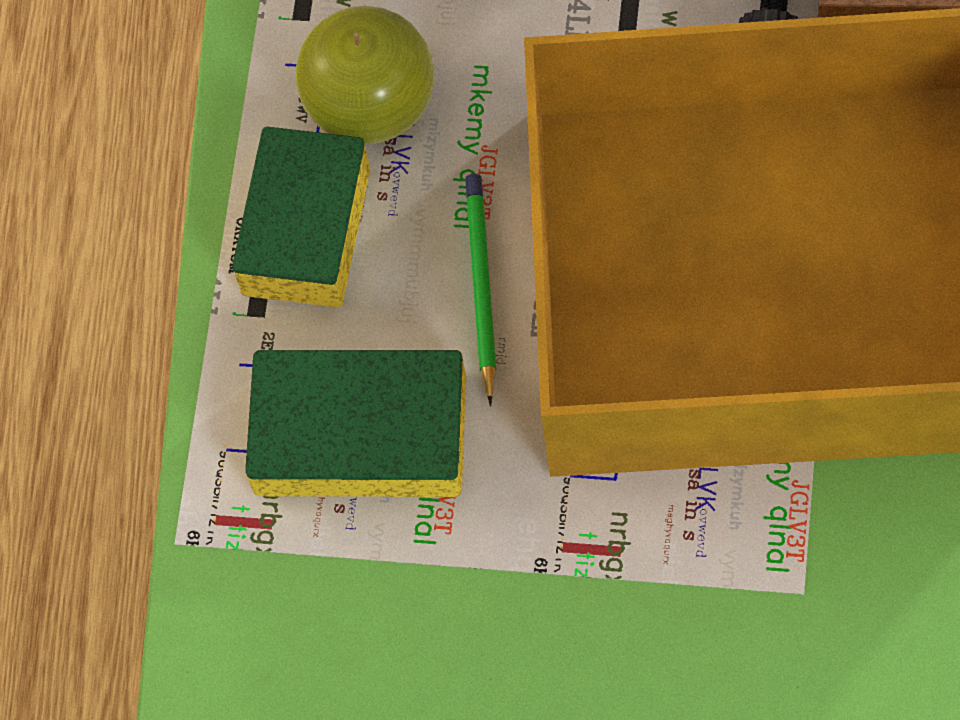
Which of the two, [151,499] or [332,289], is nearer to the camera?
[332,289]

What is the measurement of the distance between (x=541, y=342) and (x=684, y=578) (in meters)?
0.151

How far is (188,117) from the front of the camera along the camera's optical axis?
9.012 feet

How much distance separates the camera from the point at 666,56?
5.923ft

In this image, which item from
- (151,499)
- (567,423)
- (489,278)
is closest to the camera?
(567,423)

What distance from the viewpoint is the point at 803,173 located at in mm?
1836

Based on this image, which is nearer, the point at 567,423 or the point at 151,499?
the point at 567,423

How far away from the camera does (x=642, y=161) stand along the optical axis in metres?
1.846

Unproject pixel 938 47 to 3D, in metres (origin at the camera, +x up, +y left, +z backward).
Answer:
(0.173, -0.254, -1.806)

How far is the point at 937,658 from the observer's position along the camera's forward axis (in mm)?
1719

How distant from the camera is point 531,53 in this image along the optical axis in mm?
1786

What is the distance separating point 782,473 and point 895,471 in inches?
2.40

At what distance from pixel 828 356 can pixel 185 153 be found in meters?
1.055

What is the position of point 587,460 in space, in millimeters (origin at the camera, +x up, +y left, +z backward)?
(-54, -58, -1757)

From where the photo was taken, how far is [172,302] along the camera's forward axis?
2.678 meters

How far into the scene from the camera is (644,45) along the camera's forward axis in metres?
1.793

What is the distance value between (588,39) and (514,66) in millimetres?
102
